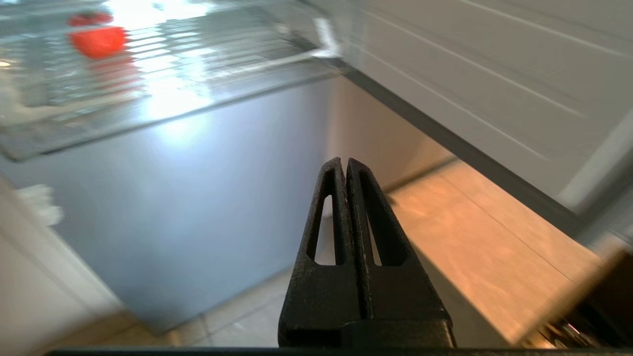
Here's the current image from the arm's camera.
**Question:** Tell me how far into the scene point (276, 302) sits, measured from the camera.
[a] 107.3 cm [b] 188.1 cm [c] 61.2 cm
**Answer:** a

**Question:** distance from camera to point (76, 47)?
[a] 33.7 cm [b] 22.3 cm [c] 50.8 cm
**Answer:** c

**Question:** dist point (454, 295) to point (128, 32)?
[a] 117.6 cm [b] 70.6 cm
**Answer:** a

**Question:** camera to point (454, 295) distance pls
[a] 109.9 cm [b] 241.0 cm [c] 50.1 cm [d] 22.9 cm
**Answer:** a

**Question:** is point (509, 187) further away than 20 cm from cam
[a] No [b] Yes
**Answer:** b

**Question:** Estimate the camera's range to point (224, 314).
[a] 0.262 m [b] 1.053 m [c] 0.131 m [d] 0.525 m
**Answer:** b

